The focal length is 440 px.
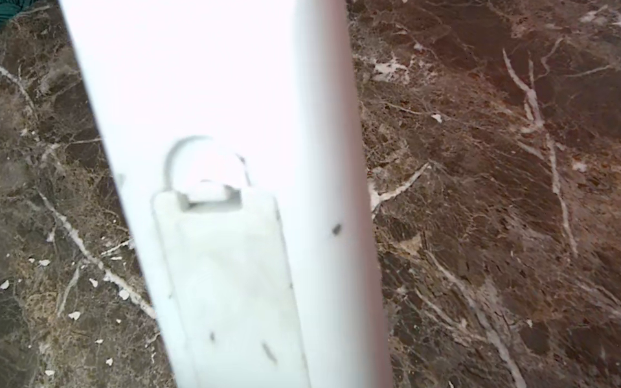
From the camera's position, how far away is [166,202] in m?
0.072

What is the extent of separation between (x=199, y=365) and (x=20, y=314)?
0.307 metres

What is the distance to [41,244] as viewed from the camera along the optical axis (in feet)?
1.132

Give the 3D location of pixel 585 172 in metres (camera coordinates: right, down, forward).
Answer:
(0.186, -0.014, 0.292)

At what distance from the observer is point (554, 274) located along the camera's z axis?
0.266m

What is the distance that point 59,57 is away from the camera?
1.502ft

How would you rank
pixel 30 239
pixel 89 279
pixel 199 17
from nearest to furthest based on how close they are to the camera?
pixel 199 17
pixel 89 279
pixel 30 239

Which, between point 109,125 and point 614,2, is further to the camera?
point 614,2

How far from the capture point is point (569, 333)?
0.250 m

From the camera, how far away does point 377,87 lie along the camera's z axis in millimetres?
361

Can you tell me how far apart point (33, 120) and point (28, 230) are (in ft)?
0.387

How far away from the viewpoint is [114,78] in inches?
2.63

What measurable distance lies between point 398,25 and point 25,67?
0.389 metres

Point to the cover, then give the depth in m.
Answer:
(237, 309), 0.074 m

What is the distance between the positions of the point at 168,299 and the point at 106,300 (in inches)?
10.48

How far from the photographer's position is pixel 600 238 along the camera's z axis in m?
0.271

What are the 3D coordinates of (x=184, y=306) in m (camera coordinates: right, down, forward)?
(-0.022, 0.018, 0.078)

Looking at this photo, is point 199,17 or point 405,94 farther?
point 405,94
